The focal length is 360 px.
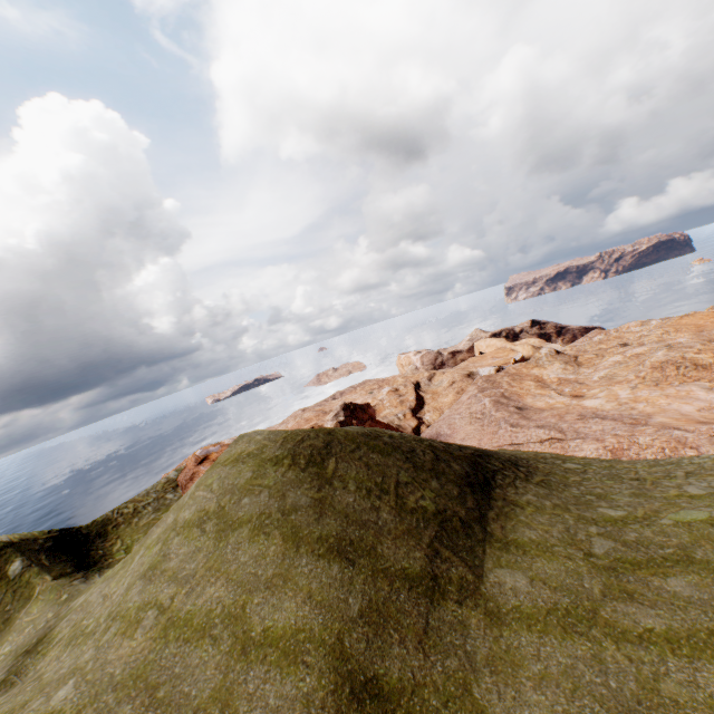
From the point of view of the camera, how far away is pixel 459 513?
13.9 metres

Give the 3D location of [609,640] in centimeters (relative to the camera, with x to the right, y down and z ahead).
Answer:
(628, 706, 888)

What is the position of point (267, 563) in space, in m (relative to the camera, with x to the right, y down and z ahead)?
(-2.89, 6.67, 11.50)

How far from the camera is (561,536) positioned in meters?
13.1

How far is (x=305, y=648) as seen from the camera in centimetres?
902

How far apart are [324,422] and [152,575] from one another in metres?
20.5

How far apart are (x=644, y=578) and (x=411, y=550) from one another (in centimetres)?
691

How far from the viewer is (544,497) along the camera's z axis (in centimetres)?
1617

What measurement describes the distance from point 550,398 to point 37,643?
43.5 m

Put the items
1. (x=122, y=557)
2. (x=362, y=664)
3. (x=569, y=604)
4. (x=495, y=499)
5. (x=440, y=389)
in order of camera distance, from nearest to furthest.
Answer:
(x=362, y=664), (x=569, y=604), (x=495, y=499), (x=122, y=557), (x=440, y=389)

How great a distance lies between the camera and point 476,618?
9.80m

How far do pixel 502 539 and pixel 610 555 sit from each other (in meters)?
3.36

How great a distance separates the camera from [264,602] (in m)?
10.3

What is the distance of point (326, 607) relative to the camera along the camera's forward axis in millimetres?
9992

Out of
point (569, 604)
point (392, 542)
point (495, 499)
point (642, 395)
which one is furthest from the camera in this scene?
point (642, 395)

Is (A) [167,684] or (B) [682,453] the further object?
(B) [682,453]

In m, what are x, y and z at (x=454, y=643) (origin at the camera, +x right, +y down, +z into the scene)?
(2.50, 7.34, 9.16)

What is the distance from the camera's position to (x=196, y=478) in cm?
3266

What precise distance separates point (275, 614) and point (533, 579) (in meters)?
7.80

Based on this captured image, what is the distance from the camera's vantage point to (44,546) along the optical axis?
2470 cm

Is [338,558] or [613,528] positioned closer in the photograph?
[338,558]

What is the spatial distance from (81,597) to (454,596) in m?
18.4

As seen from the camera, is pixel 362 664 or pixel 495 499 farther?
pixel 495 499
